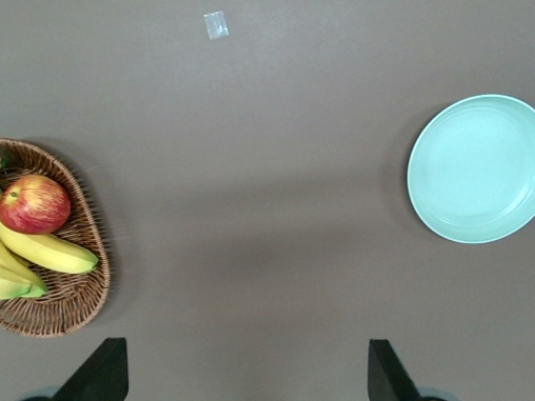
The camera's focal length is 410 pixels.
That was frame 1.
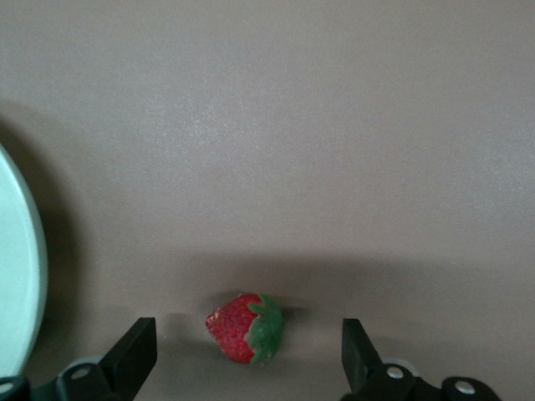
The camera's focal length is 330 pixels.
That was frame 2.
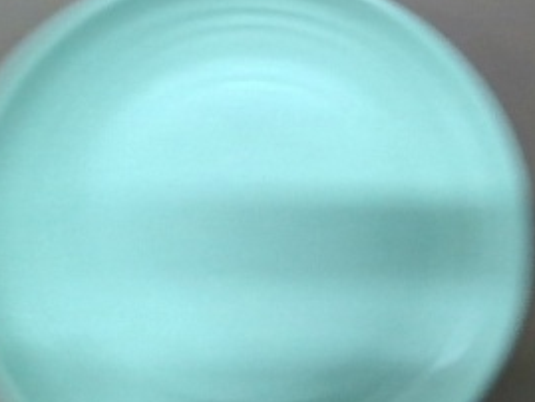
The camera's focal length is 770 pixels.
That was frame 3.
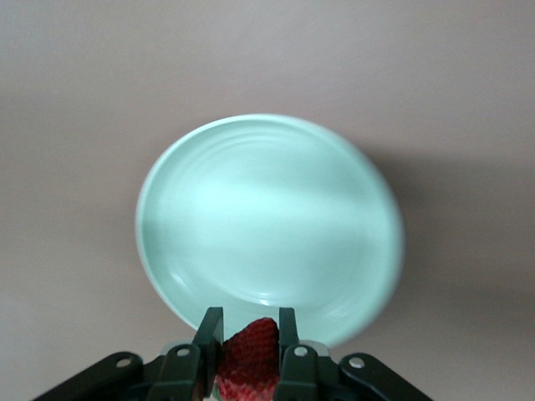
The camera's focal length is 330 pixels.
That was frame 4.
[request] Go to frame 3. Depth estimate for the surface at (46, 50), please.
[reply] about 0.267 meters
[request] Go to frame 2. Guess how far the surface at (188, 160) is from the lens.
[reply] about 0.164 meters
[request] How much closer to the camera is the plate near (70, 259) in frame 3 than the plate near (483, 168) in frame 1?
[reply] 0.243 meters
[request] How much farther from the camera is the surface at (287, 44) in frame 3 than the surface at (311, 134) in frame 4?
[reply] 0.058 meters
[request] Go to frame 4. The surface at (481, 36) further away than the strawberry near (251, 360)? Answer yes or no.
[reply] yes
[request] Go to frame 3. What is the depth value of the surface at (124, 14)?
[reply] about 0.266 meters
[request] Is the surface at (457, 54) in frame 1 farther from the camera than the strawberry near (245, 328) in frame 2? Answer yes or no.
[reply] yes
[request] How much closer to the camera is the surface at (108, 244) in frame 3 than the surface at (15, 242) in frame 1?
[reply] 0.219 meters
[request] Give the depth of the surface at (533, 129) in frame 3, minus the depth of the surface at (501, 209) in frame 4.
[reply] 0.045 meters
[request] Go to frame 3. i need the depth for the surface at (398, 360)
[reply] about 0.293 meters
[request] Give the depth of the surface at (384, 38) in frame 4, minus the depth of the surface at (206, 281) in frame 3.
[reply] -0.085 meters
